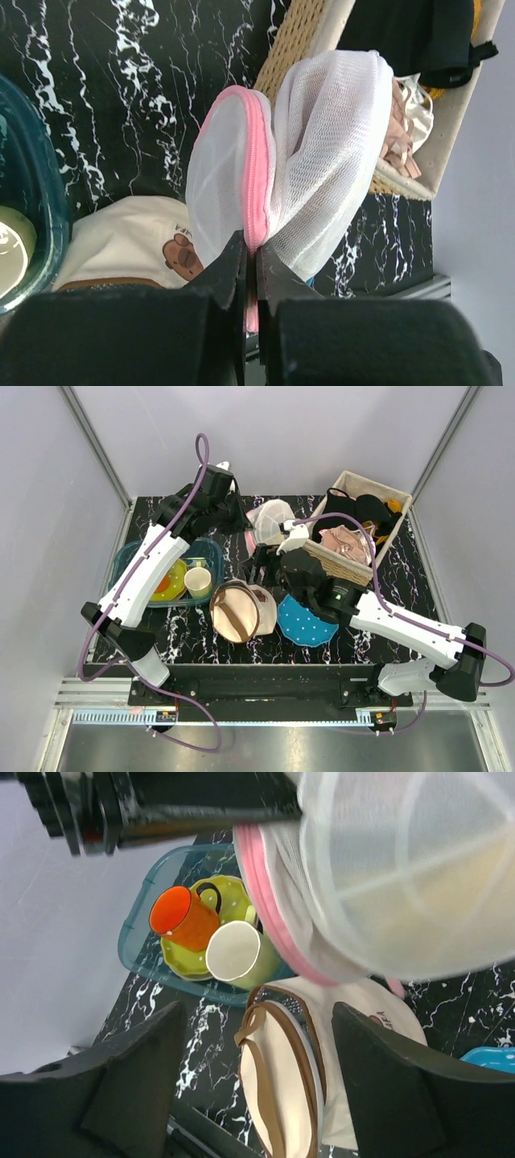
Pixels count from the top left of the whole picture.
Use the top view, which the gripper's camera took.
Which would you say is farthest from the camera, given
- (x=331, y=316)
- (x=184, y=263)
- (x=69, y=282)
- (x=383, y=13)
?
(x=383, y=13)

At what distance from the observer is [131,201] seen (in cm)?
37.8

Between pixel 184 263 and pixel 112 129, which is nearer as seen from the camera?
pixel 184 263

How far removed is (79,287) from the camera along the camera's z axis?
278 millimetres

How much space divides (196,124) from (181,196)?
0.108 m

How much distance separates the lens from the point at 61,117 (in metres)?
0.381

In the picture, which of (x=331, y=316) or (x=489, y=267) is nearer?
(x=331, y=316)

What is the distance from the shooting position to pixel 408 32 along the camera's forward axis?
403 millimetres

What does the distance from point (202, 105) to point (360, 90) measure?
1.169ft

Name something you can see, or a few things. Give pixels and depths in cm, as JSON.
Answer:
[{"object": "laundry bag", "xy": [322, 145], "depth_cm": 13.5}]

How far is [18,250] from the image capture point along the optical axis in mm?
280

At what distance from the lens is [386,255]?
0.660 m

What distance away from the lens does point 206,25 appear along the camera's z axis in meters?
0.453

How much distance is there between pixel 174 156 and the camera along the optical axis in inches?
17.61

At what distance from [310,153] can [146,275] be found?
8.80 inches

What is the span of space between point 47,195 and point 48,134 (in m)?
0.107

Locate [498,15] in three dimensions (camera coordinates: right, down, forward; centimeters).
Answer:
(35.8, -26.9, 46.5)

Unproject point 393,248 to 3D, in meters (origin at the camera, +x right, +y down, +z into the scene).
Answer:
(0.287, 0.111, 0.667)
